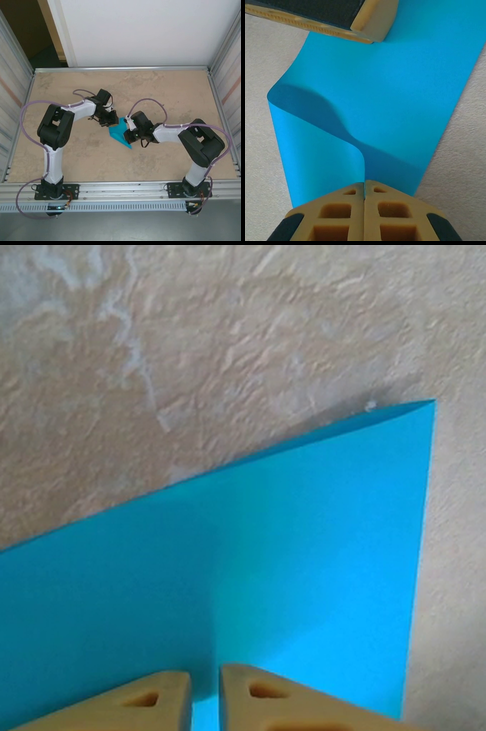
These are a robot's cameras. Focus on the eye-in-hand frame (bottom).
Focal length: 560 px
the sheet seen at (172, 575) from gripper fingertips: 2.5 cm
